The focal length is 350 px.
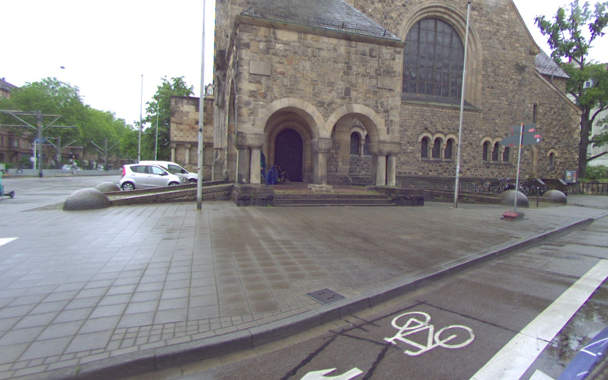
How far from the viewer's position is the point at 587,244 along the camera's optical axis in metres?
7.97

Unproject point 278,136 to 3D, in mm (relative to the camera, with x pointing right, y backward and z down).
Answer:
(-1474, -19971, -2928)

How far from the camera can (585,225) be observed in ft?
37.2

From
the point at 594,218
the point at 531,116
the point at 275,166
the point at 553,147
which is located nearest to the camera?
the point at 594,218

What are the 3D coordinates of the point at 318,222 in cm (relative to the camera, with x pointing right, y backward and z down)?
(39, -910, 80)

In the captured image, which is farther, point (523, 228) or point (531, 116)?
point (531, 116)

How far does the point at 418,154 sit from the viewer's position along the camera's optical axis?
23.5 meters

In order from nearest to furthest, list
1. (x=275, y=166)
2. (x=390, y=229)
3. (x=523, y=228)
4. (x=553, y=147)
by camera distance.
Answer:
(x=390, y=229) → (x=523, y=228) → (x=275, y=166) → (x=553, y=147)

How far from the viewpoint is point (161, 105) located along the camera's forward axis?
40.5 metres

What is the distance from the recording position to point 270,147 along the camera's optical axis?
63.4ft

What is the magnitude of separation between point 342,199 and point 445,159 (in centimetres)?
1443

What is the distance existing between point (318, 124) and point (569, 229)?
896 cm

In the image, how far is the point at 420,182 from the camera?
23571 mm

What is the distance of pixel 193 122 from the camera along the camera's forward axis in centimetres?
2750

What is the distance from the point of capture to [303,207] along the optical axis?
1159 centimetres

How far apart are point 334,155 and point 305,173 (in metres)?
1.95

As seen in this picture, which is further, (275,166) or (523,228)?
(275,166)

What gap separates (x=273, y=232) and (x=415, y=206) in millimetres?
7557

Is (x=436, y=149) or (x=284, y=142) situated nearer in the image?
(x=284, y=142)

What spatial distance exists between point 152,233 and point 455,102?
23188 millimetres

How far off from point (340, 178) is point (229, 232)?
13.3m

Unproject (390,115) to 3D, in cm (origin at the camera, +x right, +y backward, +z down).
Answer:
(370, -1487, -309)

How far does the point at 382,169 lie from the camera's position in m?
15.0
